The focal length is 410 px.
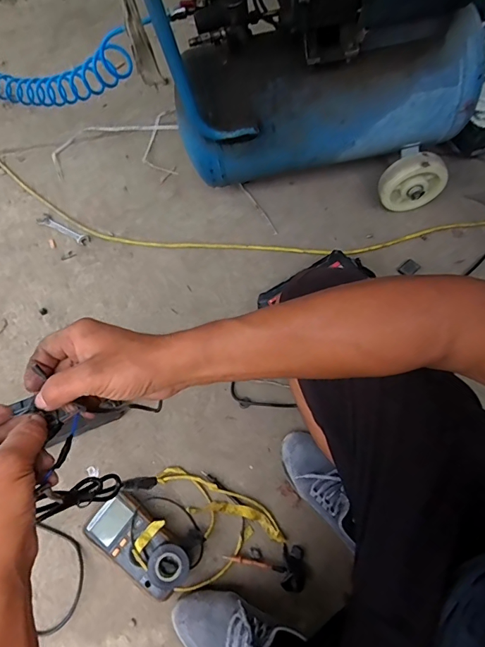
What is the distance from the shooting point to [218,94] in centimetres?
68.8

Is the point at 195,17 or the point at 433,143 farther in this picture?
the point at 433,143

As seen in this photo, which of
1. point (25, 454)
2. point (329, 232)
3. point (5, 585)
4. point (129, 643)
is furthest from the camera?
point (329, 232)

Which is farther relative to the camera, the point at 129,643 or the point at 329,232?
the point at 329,232

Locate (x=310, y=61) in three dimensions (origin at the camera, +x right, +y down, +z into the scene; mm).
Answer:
(109, -420, 651)

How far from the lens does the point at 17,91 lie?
3.326ft

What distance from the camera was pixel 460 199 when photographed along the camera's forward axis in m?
0.792

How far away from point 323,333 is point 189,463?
0.490 meters

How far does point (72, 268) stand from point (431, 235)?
0.751 m

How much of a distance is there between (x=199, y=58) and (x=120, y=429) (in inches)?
26.54

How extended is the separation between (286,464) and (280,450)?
30 millimetres

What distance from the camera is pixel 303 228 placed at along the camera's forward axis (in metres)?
0.886

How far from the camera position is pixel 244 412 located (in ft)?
2.484

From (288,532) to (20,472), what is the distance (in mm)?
518

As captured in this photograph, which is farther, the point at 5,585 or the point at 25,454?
the point at 25,454

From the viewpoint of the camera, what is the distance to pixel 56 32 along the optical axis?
113.1 cm

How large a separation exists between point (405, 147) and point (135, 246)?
0.581m

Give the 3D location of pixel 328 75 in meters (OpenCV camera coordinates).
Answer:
(0.142, -0.412, 0.674)

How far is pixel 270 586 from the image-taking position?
63.3 centimetres

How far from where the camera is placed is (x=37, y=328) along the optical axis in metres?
0.835

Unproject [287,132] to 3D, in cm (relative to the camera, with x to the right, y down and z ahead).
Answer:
(8.2, -35.2, 74.7)

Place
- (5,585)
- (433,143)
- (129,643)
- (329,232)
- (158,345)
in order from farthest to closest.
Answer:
(329,232)
(433,143)
(129,643)
(158,345)
(5,585)

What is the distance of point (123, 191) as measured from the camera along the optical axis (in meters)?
0.952
